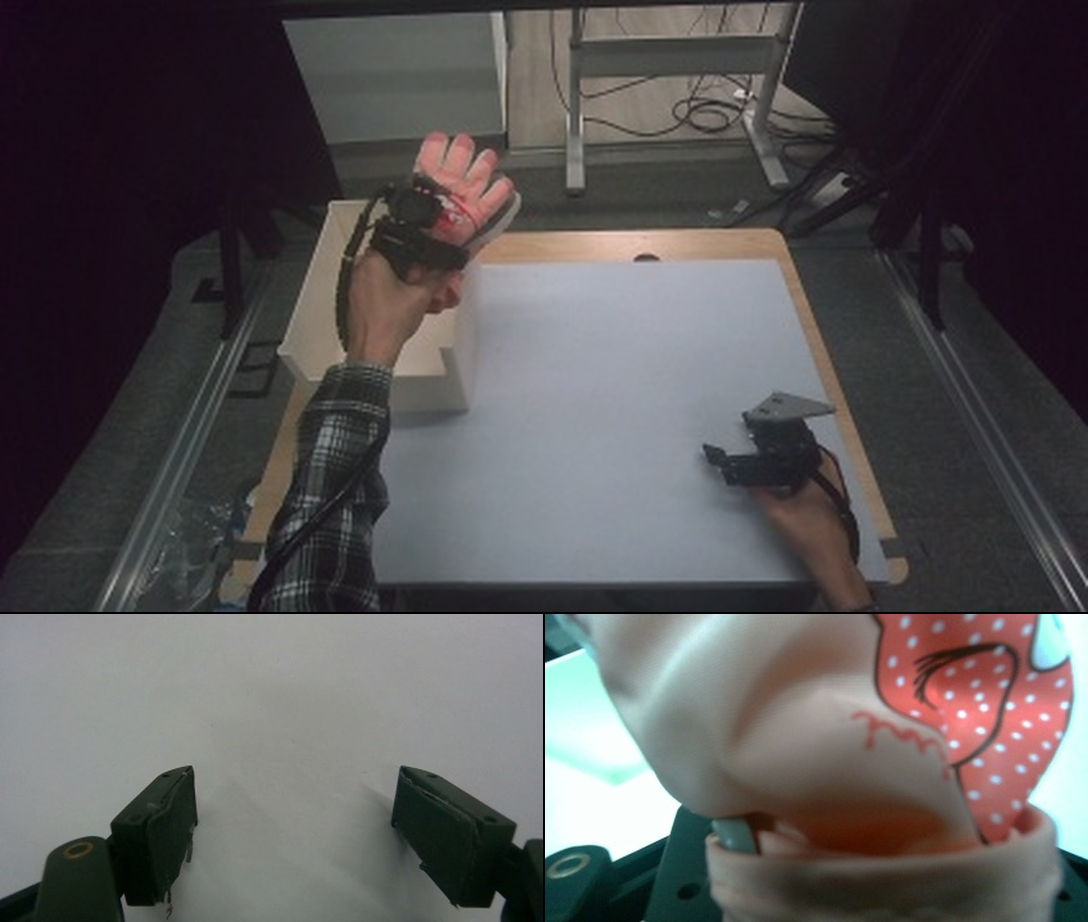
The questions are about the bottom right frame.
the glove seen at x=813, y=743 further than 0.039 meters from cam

yep

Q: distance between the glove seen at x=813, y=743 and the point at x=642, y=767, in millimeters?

Approximately 331 millimeters.

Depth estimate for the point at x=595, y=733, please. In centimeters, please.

Somewhere near 32.9 centimeters.

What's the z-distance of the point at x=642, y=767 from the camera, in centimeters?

I'd estimate 31.8 centimeters.

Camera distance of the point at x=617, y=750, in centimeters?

Looks like 32.2 centimeters.

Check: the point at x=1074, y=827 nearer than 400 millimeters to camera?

yep

